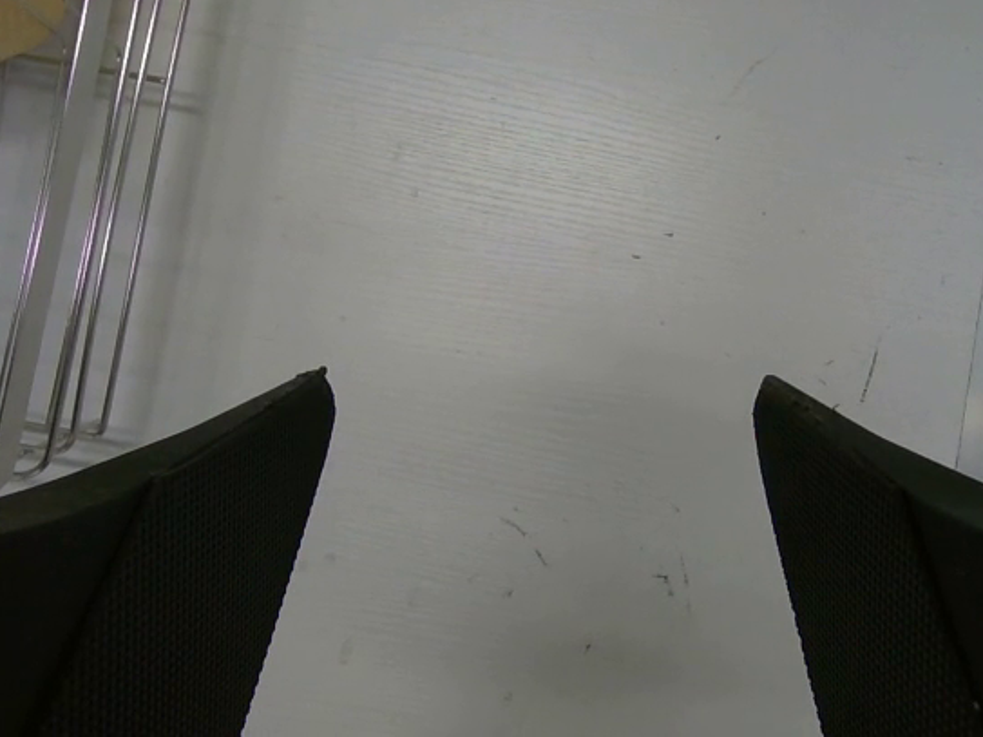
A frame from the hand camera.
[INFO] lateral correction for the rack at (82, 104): left
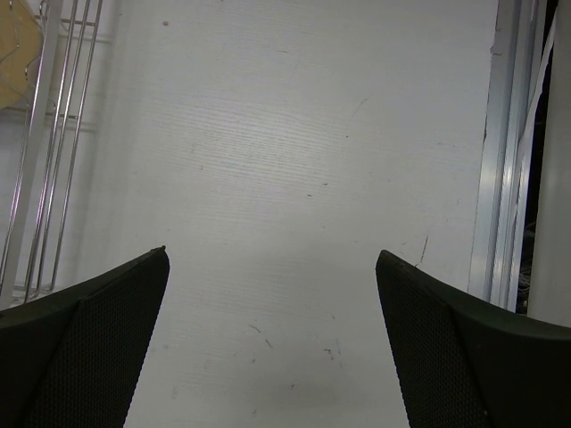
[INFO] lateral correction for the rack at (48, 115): left
